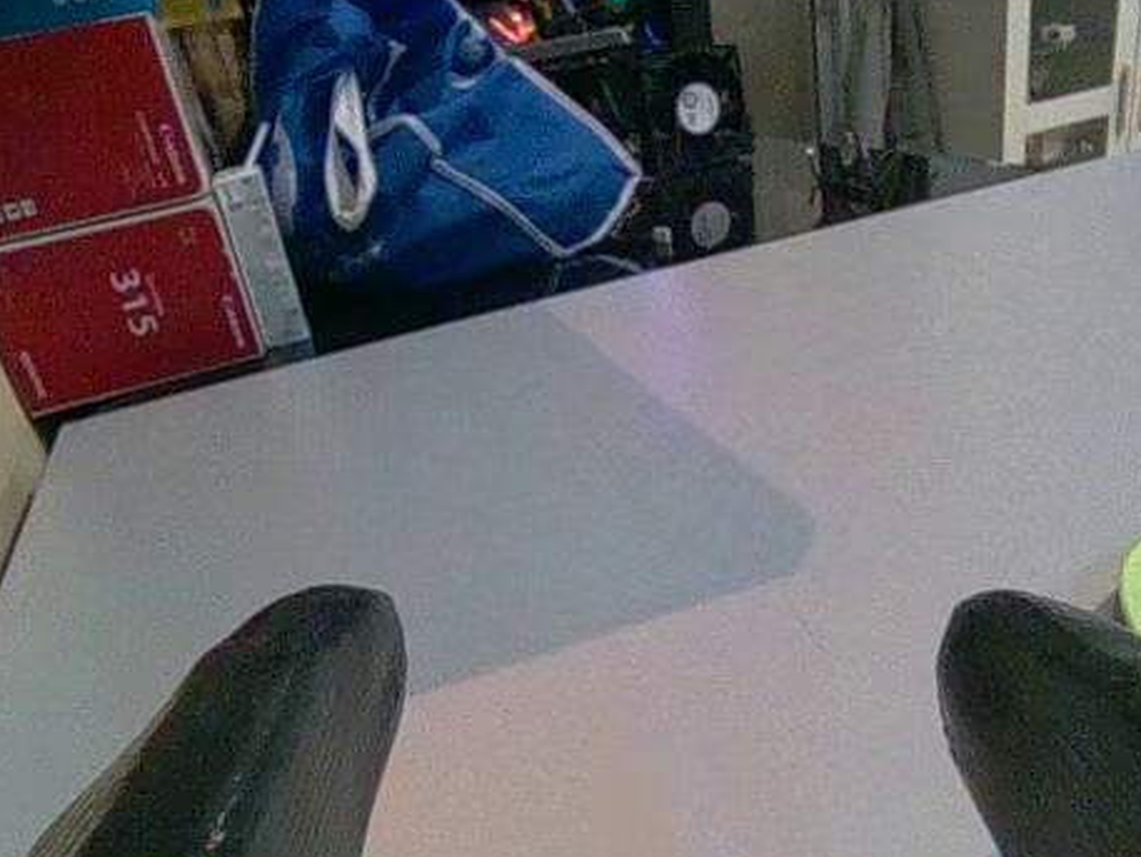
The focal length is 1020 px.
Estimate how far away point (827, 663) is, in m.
0.29
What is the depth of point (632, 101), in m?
0.98
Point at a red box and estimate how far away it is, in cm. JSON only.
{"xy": [123, 306], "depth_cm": 63.8}
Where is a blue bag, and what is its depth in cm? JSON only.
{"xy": [428, 163], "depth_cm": 72.2}
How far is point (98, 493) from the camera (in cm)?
49.5
